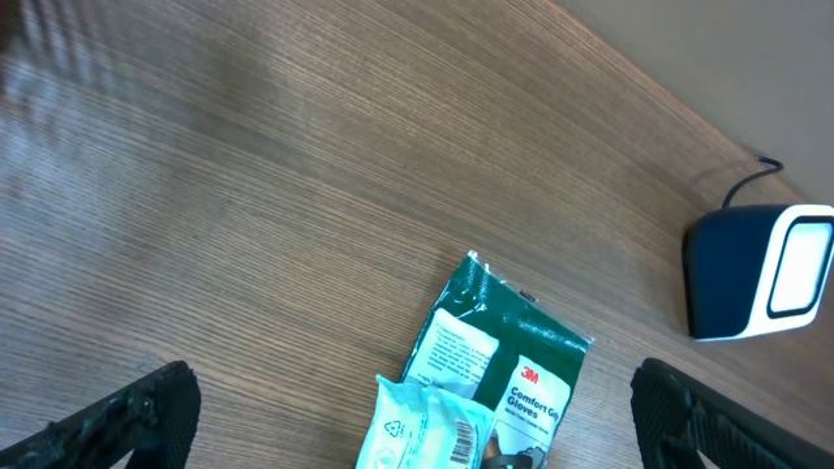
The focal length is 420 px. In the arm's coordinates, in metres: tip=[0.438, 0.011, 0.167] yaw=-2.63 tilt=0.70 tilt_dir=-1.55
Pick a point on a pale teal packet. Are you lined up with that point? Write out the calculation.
Pale teal packet: at (430, 429)
Where the gripper would land, going straight down: (305, 329)
Error right in the picture ≈ 0.071 m
Error up in the picture ≈ -0.057 m
Picture right, in the arm's axes = (cos(yaw), sin(yaw)) = (cos(-2.63), sin(-2.63)) = (-0.872, -0.490)
Picture up, in the arm's axes = (-sin(yaw), cos(yaw)) = (0.490, -0.872)
Move = error right × picture right + error up × picture up = 0.071 × (-0.872, -0.490) + (-0.057) × (0.490, -0.872) = (-0.090, 0.015) m
Goal = tip + move = (0.438, 0.011) + (-0.090, 0.015) = (0.348, 0.026) m
Length of the move = √((-0.090)² + 0.015²) = 0.091 m
Lined up (within 0.02 m)? 0.091 ≥ 0.02, so no
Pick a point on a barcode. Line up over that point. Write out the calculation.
Barcode: at (464, 444)
Where the gripper would land, going straight down: (305, 329)
Error right in the picture ≈ 0.094 m
Error up in the picture ≈ -0.069 m
Picture right, in the arm's axes = (cos(yaw), sin(yaw)) = (cos(-2.63), sin(-2.63)) = (-0.872, -0.490)
Picture up, in the arm's axes = (-sin(yaw), cos(yaw)) = (0.490, -0.872)
Move = error right × picture right + error up × picture up = 0.094 × (-0.872, -0.490) + (-0.069) × (0.490, -0.872) = (-0.116, 0.014) m
Goal = tip + move = (0.438, 0.011) + (-0.116, 0.014) = (0.322, 0.025) m
Length of the move = √((-0.116)² + 0.014²) = 0.117 m
Lined up already (within 0.02 m)? 0.117 ≥ 0.02, so no
